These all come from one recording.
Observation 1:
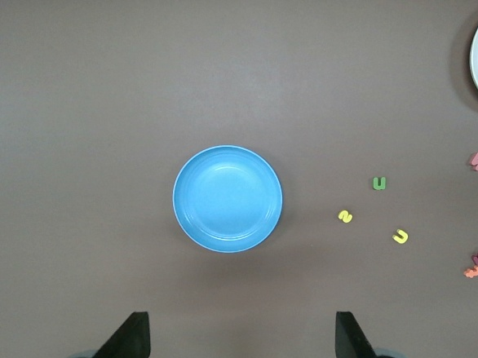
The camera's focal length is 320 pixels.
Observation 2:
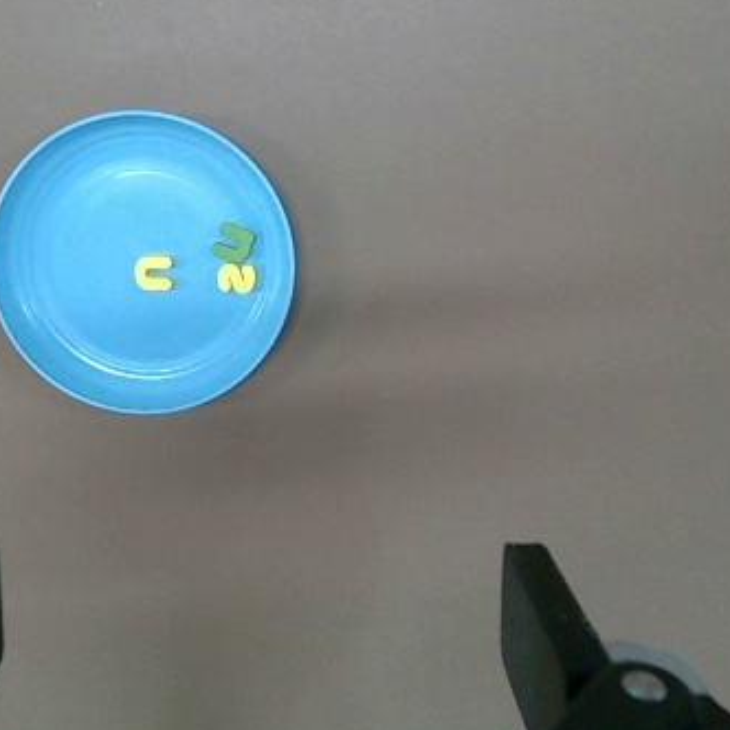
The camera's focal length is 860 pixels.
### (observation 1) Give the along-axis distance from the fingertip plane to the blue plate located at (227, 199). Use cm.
43.2 cm

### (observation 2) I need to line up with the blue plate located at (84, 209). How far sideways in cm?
left: 13.7 cm

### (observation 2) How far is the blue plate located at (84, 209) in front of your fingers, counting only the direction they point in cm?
40.1 cm

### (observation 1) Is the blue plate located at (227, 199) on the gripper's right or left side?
left

